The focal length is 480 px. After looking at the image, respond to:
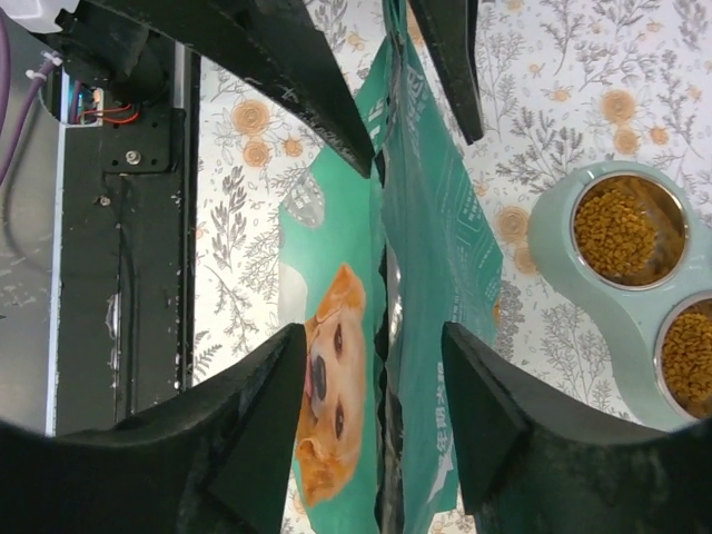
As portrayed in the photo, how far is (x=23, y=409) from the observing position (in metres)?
0.484

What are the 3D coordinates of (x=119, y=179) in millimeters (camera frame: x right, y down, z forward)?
(-245, -91, 510)

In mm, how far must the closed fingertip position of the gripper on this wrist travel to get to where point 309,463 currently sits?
115

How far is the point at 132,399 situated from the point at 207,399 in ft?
1.505

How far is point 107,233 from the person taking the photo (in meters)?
0.503

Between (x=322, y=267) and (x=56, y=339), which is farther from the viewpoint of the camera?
(x=56, y=339)

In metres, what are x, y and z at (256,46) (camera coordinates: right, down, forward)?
(-0.026, -0.058, 0.128)

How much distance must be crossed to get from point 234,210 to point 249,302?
0.097 m

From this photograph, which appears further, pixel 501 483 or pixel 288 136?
pixel 288 136

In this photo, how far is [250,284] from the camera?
1.645ft

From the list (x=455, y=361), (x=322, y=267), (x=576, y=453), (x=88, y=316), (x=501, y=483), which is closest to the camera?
(x=576, y=453)

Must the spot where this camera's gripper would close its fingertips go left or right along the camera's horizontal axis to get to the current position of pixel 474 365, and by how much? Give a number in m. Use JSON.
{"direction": "right", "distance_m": 0.020}

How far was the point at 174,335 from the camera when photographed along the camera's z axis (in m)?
0.495

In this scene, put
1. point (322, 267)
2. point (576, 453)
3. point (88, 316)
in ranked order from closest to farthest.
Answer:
point (576, 453) < point (322, 267) < point (88, 316)

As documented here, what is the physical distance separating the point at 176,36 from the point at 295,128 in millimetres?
404

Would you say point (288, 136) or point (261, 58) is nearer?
point (261, 58)

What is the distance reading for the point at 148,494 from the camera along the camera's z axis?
0.053 m

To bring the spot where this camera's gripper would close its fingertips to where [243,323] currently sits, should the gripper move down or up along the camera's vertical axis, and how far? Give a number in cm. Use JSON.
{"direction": "down", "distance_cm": 3.8}

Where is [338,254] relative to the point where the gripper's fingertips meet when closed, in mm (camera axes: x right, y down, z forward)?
(-14, -27, 109)

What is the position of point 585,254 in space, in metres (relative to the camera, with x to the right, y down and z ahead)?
(0.234, -0.013, 0.479)

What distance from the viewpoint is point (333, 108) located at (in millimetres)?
153

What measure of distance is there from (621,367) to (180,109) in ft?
1.754

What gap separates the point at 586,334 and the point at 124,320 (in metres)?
0.478

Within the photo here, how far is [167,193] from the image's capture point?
0.510 m

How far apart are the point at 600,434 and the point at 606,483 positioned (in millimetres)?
18

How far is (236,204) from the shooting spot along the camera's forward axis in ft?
1.675

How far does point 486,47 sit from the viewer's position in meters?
0.531
